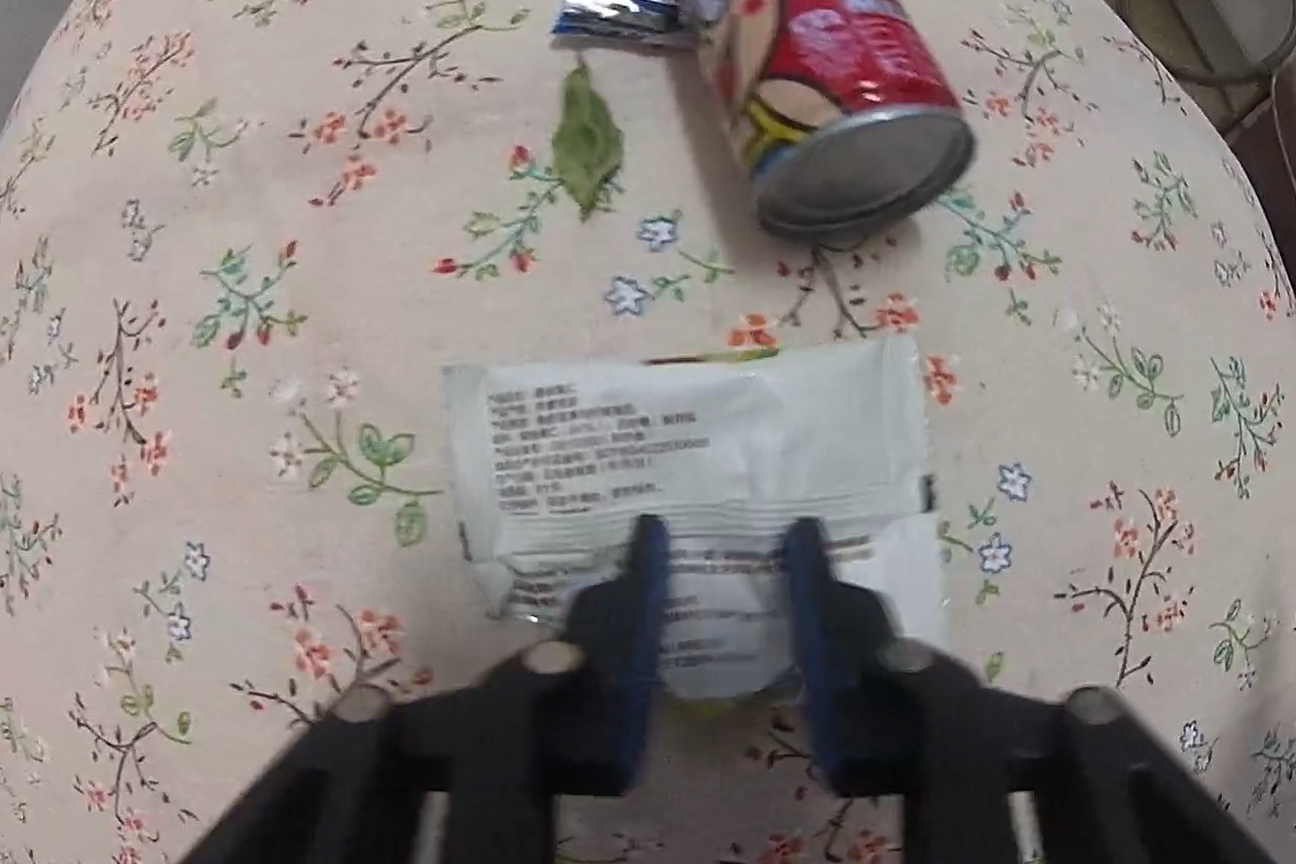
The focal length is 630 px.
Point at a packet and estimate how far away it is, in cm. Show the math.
Position in the image: (686, 454)
Opposite edges: (685, 361), (708, 698)
Size in the image = sqrt((708 - 685)**2 + (698 - 361)**2) = 338 px
Physical size ~ 7.0 cm
Distance from the camera = focal length * physical size / size in the image = 630 * 7.0 / 338 = 13.0 cm
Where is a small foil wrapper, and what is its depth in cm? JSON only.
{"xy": [615, 12], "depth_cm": 15.8}
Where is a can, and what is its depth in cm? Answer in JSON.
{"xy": [819, 65], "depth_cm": 10.8}
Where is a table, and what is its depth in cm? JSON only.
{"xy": [239, 165], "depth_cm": 13.4}
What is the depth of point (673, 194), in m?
0.15
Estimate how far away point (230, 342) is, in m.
0.12
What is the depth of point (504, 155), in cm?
14.7
